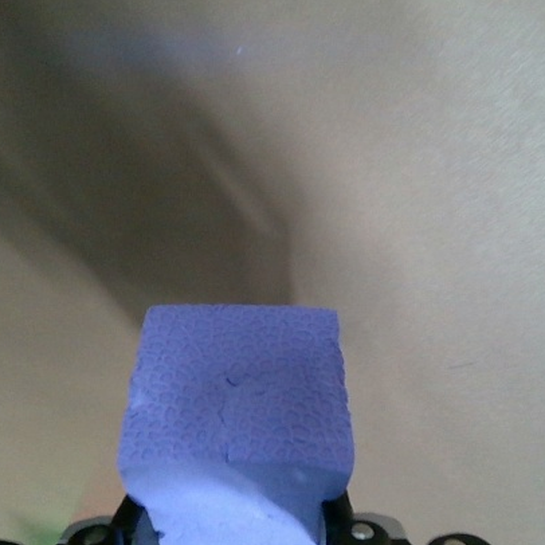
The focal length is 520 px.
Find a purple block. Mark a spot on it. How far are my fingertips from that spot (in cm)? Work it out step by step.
Where the fingertips would meet: at (241, 483), depth: about 16.4 cm
Purple block: at (238, 434), depth: about 12.6 cm
Ahead = object depth - fingertip depth = 12.6 - 16.4 = -3.8 cm
Right of the fingertips: about 0.2 cm
Down from the fingertips: about -2.6 cm
Distance = sqrt(ahead^2 + right^2 + down^2) = sqrt((-3.8)^2 + 0.2^2 + (-2.6)^2) = 4.6 cm
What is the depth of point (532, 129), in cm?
16.8
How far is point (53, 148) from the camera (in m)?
0.198
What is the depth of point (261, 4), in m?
0.164
